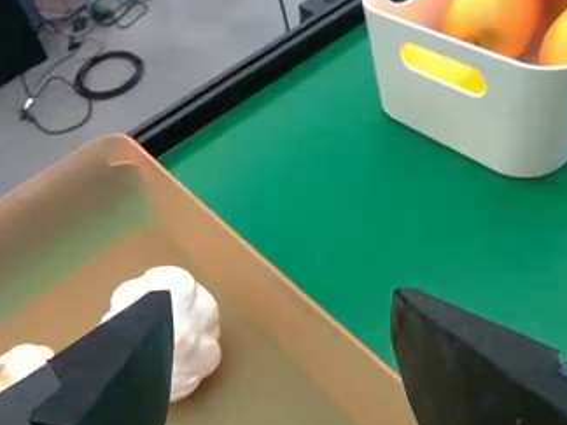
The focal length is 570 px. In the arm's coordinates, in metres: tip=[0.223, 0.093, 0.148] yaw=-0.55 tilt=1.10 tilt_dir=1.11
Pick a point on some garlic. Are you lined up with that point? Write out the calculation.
Garlic: at (196, 350)
Going straight down, the gripper lands: below the picture
Offset right in the picture ≈ -0.049 m
Offset up in the picture ≈ 0.074 m
Picture right, in the arm's axes = (cos(yaw), sin(yaw)) = (cos(-0.55), sin(-0.55)) = (0.853, -0.523)
Picture up, in the arm's axes = (-sin(yaw), cos(yaw)) = (0.523, 0.853)
Move = offset right × picture right + offset up × picture up = -0.049 × (0.853, -0.523) + 0.074 × (0.523, 0.853) = (-0.003, 0.089) m
Target = tip + move = (0.223, 0.093) + (-0.003, 0.089) = (0.220, 0.182) m
Distance to move = √((-0.003)² + 0.089²) = 0.089 m
Lined up (within 0.02 m)? 0.089 ≥ 0.02, so no
